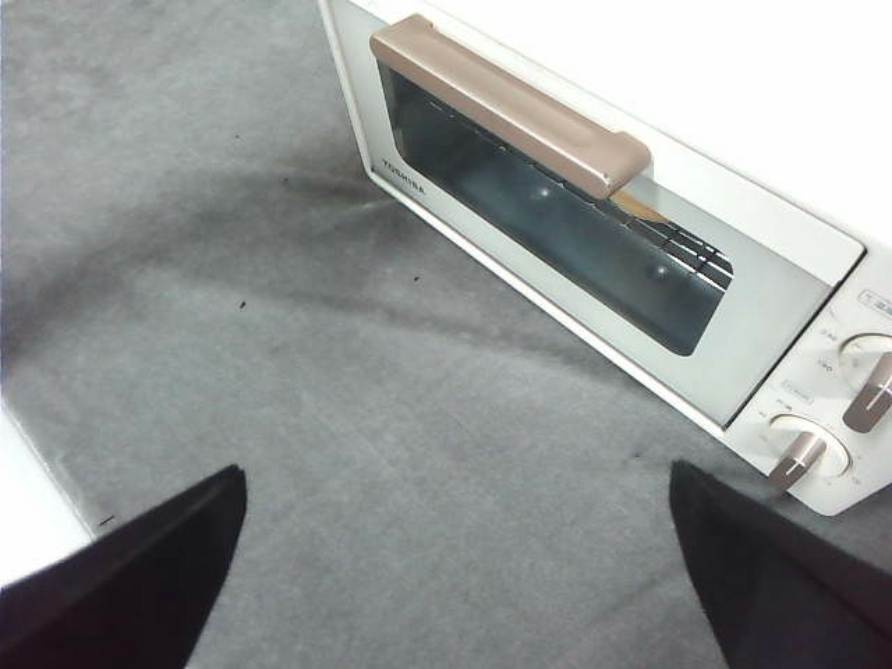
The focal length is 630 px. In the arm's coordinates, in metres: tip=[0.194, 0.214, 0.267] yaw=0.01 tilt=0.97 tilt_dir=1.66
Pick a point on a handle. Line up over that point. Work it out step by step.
Handle: pixel (595, 159)
Going straight down, the gripper lands at: (509, 658)
Gap right in the image ~ 0.046 m
Gap up in the image ~ 0.144 m
Image right, in the arm's axes = (cos(yaw), sin(yaw)) = (cos(0.01), sin(0.01)) = (1.000, 0.010)
Image up, in the arm's axes = (-sin(yaw), cos(yaw)) = (-0.010, 1.000)
Move = gap right * image right + gap up * image up = 0.046 * (1.000, 0.010) + 0.144 * (-0.010, 1.000) = (0.045, 0.144) m
Target = tip + move = (0.194, 0.214) + (0.045, 0.144) = (0.239, 0.358) m
Distance to move = sqrt(0.045**2 + 0.144**2) = 0.151 m
Lined up before the move (within 0.02 m)? 0.151 >= 0.02, so no
